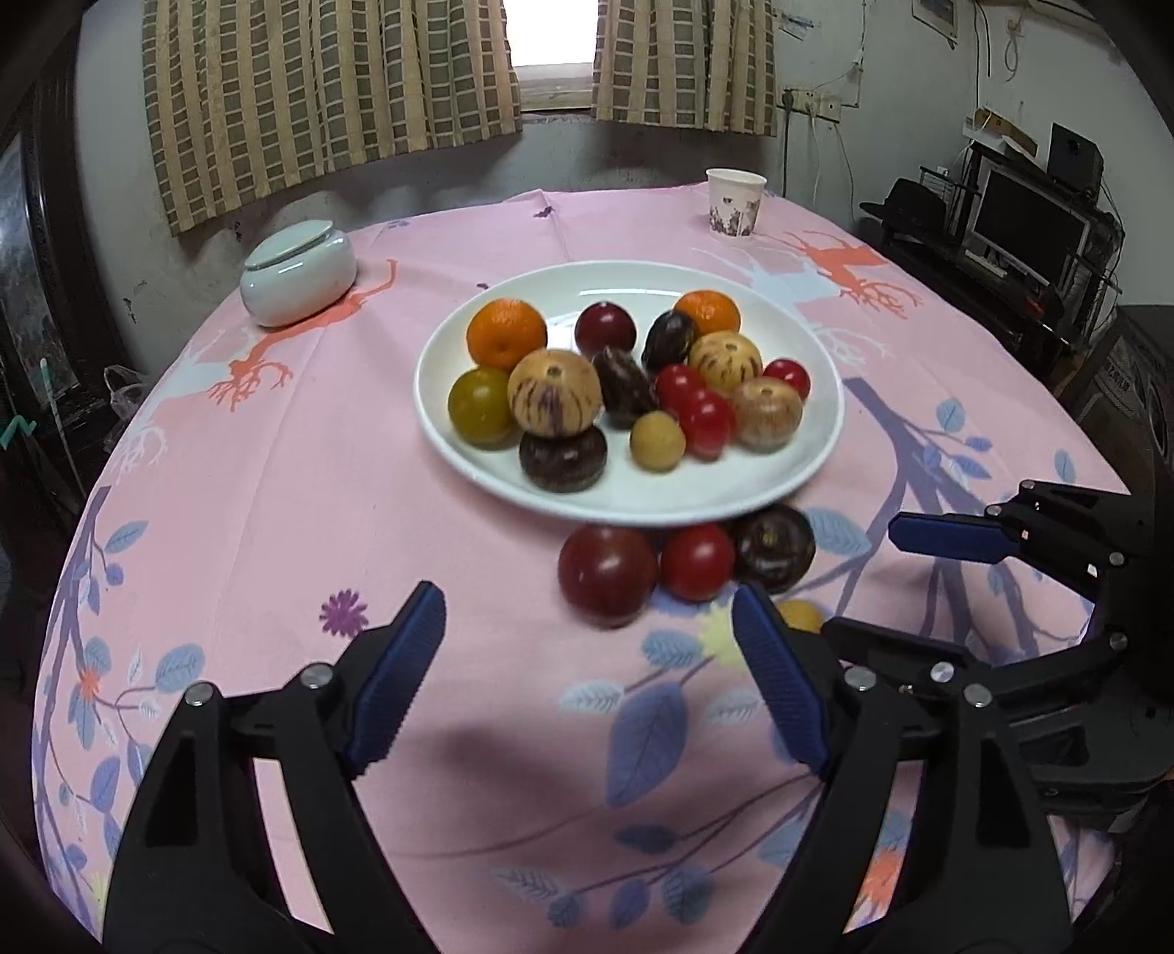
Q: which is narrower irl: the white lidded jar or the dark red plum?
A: dark red plum
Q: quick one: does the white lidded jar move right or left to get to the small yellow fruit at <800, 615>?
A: right
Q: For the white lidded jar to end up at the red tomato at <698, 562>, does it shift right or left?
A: right
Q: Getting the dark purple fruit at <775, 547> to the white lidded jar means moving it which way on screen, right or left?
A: left
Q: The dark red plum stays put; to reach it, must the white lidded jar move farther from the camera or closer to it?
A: closer
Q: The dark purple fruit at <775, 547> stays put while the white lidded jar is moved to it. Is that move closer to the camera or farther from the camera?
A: closer
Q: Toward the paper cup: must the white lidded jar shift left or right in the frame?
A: right
